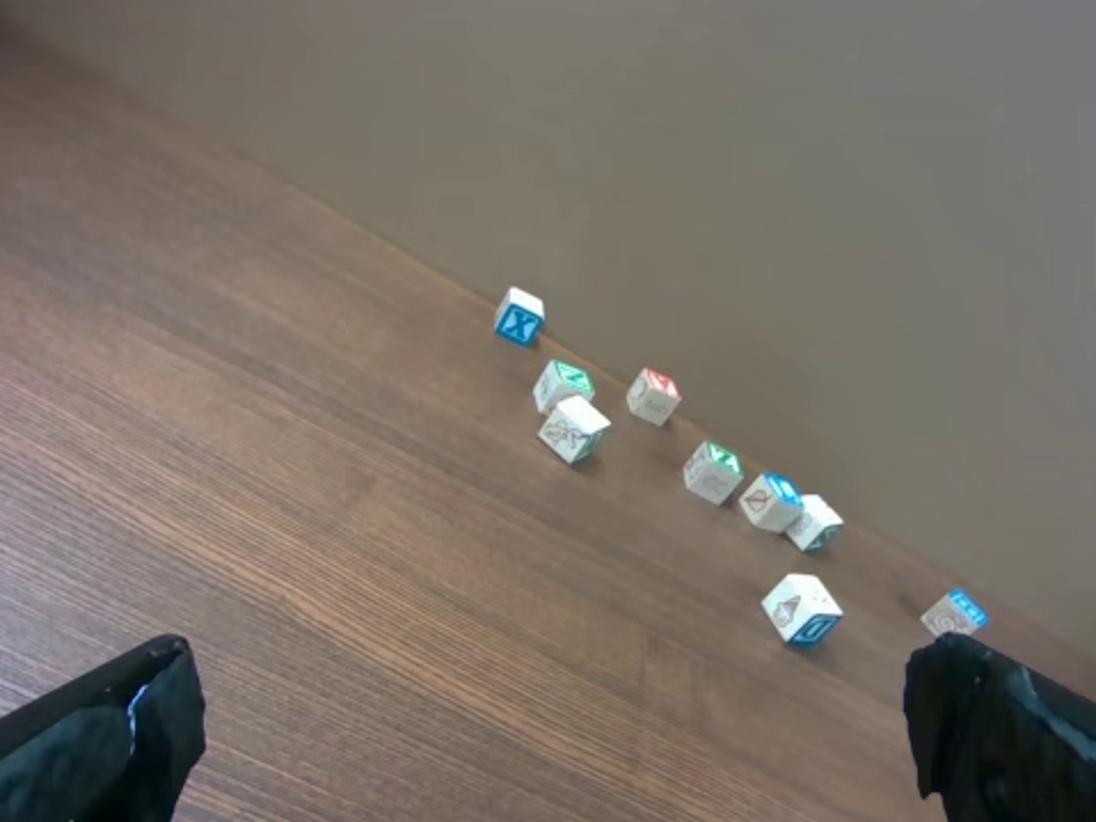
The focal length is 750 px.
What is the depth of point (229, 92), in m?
0.585
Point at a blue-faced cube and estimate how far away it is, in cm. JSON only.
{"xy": [801, 607], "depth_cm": 44.6}
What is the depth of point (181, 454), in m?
0.323
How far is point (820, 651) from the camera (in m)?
0.465
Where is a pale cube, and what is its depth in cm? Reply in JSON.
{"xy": [573, 431], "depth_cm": 47.6}
